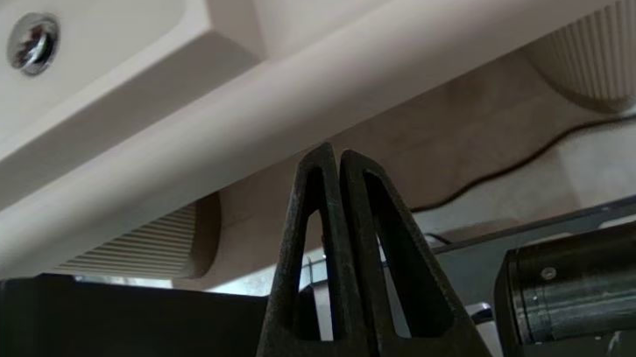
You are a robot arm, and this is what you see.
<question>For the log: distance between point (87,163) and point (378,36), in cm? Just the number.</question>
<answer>23.3</answer>
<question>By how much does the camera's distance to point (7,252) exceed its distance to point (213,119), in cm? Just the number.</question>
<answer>9.3</answer>
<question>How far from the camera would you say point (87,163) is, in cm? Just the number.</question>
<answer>41.2</answer>
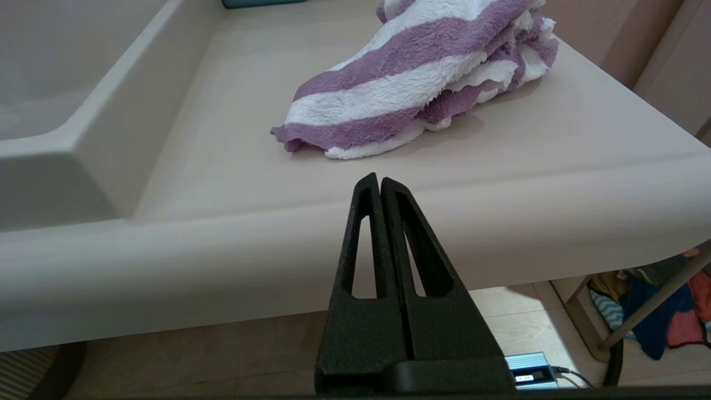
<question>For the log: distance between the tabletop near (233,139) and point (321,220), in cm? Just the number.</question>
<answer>11.3</answer>
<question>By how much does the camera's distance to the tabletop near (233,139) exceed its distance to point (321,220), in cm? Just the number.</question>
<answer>6.9</answer>
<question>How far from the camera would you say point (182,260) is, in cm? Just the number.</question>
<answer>18.9</answer>
